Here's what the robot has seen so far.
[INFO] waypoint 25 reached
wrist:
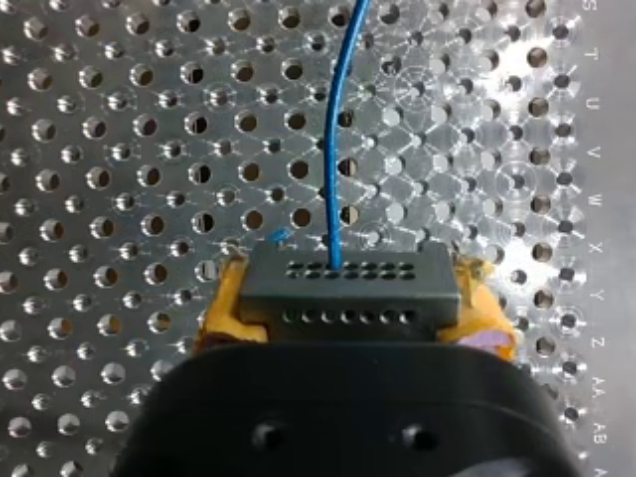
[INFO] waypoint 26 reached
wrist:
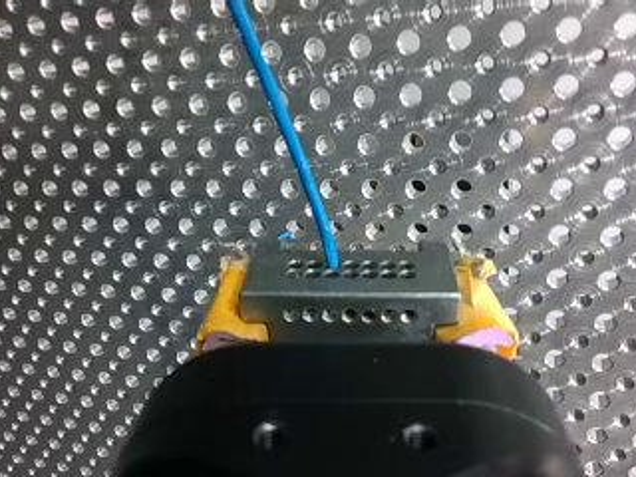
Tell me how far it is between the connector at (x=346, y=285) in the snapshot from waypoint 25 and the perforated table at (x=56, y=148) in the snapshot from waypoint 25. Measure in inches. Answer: Roughly 7.0 inches in a straight line.
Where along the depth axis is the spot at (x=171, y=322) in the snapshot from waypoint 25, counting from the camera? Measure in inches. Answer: That's 9.9 inches.
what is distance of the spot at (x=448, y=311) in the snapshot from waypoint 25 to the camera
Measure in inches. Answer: Its depth is about 4.6 inches.
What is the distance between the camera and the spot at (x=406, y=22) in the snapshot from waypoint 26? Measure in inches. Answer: 9.4 inches or so.
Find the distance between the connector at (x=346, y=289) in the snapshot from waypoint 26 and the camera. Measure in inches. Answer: Approximately 4.6 inches.
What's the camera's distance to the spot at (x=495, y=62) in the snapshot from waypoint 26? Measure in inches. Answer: It's about 9.1 inches away.
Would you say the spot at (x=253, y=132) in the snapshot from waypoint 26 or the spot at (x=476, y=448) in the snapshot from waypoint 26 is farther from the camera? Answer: The spot at (x=253, y=132) in the snapshot from waypoint 26 is the more distant one.
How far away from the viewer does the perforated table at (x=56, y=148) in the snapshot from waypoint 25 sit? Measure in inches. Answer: 9.8 inches, roughly.
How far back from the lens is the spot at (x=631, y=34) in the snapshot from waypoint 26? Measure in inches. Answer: I'd estimate 8.4 inches.
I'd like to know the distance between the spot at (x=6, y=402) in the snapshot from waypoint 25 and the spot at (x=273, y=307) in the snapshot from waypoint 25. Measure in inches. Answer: I'd say 7.4 inches.
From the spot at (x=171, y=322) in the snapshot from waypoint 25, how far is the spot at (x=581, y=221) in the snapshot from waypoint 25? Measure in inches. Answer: Best guess: 7.1 inches.
